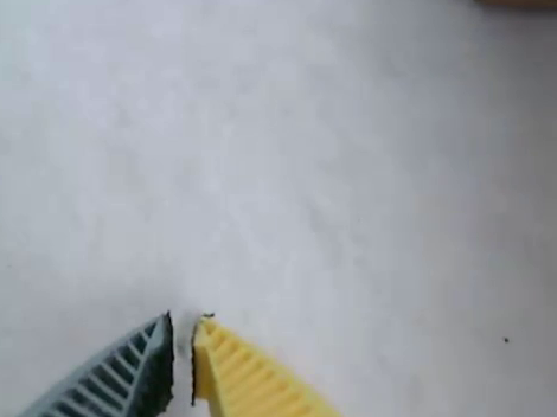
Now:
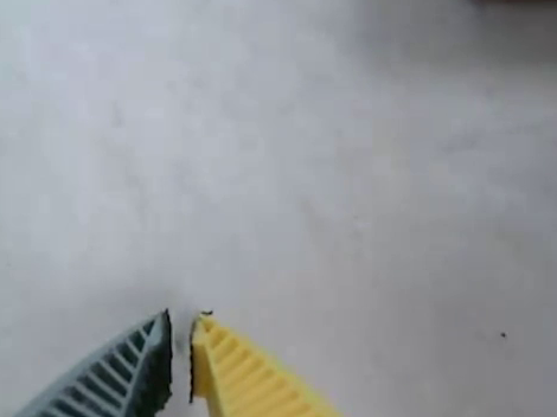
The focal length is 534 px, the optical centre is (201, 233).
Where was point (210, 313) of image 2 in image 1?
[211, 315]
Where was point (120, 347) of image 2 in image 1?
[121, 350]
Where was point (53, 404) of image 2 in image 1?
[55, 406]
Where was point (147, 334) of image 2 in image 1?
[149, 337]
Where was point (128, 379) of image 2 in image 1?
[130, 381]
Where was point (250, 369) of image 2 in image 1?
[252, 371]
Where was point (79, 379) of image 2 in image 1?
[81, 382]
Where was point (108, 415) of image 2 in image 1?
out of view
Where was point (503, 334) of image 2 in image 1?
[504, 338]
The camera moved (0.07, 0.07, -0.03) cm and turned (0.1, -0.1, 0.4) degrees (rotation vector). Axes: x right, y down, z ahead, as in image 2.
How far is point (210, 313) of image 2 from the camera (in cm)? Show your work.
Same point in image 1: (211, 315)
Lens distortion: small
Corrected for the turn = (211, 315) rotated by (-0.1, 0.1, -0.4) degrees = (213, 316)
Shift in x = 213 − 210 = 3 px, too small to triangulate
Depth by eye ≈ 16.2 cm
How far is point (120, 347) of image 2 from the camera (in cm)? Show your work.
Same point in image 1: (121, 350)
Lens distortion: small
Corrected for the turn = (121, 350) rotated by (-0.1, 0.1, -0.4) degrees = (123, 351)
Shift in y = 351 − 347 = 4 px, too small to triangulate
Depth by eye ≈ 11.8 cm
